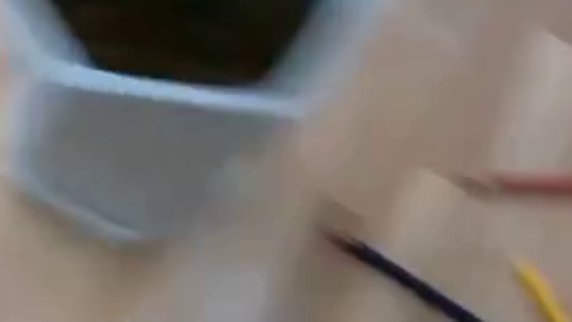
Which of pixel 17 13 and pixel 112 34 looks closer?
pixel 17 13

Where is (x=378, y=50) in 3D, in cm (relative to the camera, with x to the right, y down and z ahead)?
(5.4, -6.6, 43.6)

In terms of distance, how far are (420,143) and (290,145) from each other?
8.2 centimetres

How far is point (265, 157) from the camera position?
37.5 centimetres

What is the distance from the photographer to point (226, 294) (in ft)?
1.10

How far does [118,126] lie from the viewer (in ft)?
0.74

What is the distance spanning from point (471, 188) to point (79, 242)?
0.23m

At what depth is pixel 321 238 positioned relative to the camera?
366mm

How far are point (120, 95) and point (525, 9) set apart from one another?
14.31 inches

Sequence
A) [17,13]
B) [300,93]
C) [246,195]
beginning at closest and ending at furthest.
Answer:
[17,13] → [300,93] → [246,195]

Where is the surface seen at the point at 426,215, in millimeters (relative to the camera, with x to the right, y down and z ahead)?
(78, 32, 396)

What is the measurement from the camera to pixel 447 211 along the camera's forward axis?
0.40 meters

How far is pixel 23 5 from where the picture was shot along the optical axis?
206mm

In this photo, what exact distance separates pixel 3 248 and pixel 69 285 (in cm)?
3.7

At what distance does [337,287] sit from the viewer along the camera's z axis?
357 mm

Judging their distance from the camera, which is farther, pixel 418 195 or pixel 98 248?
pixel 418 195

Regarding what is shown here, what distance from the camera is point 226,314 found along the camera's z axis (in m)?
0.33

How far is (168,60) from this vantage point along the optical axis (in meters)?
0.24

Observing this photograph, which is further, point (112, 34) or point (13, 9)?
point (112, 34)

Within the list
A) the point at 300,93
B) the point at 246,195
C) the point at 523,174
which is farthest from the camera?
the point at 523,174

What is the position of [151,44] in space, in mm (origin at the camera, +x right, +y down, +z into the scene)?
(-47, -40, 235)

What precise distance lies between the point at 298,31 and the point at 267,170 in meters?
0.13

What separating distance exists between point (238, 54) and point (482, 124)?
9.18 inches
